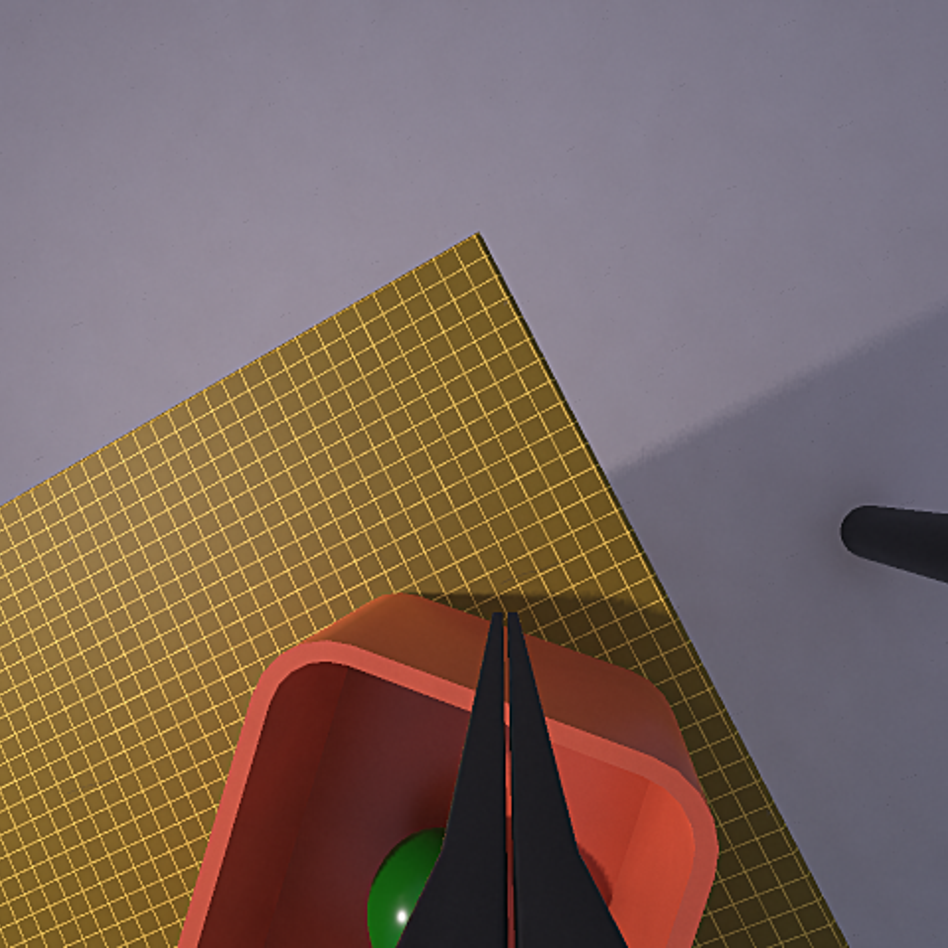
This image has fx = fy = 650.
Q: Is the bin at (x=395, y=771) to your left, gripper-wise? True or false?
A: true
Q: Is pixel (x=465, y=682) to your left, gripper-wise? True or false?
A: true
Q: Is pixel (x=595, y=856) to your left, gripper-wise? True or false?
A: false
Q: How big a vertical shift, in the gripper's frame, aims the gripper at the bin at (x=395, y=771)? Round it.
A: down 17 cm
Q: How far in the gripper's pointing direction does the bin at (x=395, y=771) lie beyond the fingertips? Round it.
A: about 10 cm
